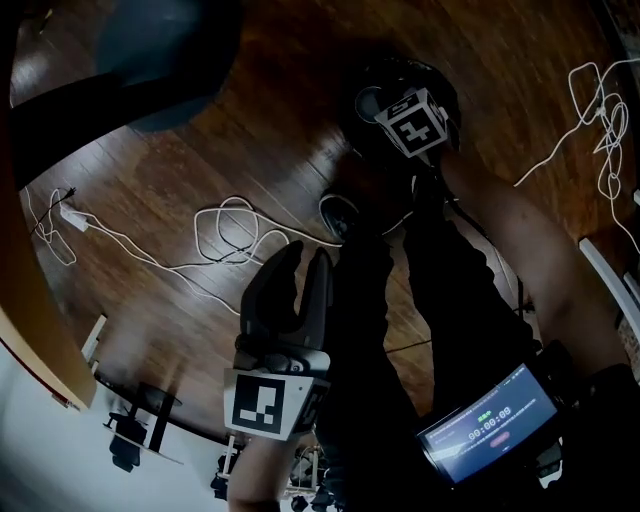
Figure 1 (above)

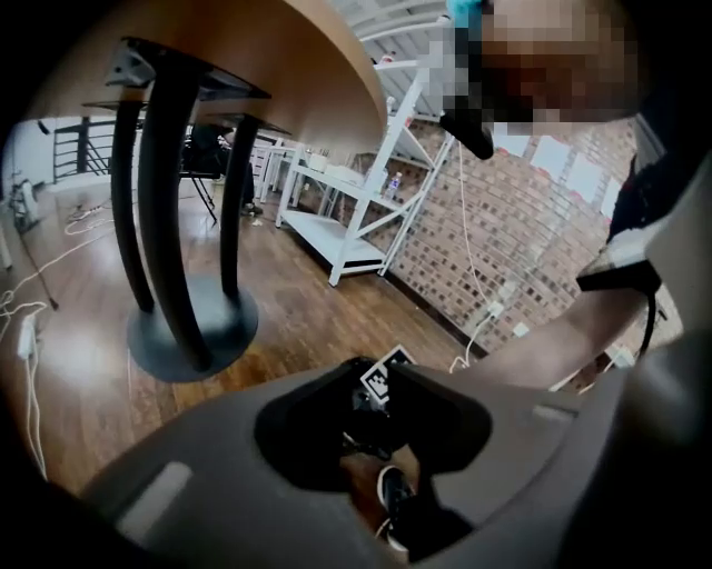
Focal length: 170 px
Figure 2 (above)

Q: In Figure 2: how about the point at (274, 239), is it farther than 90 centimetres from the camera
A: yes
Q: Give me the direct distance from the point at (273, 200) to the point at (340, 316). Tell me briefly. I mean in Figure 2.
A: Estimated: 232.6 centimetres.
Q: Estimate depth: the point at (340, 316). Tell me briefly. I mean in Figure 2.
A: Roughly 89.2 centimetres.
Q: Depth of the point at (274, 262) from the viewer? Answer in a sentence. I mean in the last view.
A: The depth is 103.4 centimetres.
